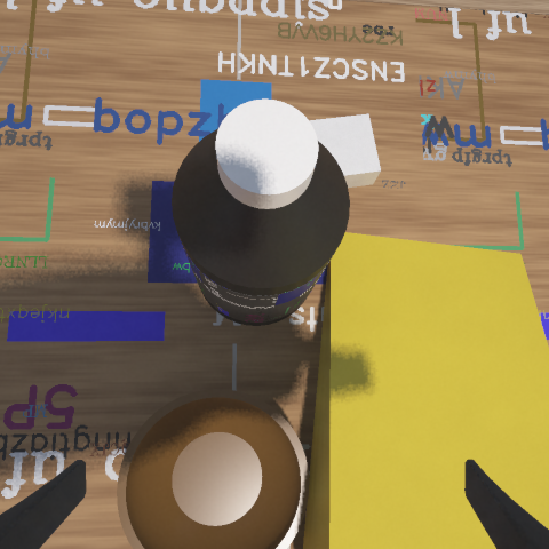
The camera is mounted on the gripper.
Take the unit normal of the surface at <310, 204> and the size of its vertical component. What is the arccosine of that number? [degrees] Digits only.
58

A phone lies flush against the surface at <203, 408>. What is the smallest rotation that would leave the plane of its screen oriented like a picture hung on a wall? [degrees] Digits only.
33

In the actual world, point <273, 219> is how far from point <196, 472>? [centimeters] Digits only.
16.8

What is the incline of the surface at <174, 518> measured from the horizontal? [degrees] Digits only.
42

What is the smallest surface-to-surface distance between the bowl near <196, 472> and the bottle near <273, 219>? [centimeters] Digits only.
3.6

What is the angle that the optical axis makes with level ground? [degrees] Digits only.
78

